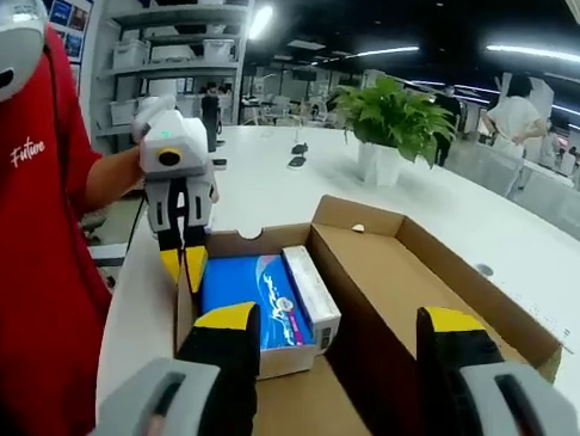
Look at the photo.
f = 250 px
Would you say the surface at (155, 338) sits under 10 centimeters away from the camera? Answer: no
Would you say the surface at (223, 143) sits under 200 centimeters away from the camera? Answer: yes
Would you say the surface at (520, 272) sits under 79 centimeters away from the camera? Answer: yes
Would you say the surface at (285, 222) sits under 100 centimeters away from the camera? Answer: yes
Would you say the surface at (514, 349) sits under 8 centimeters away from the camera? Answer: no
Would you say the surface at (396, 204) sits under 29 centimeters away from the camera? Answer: no
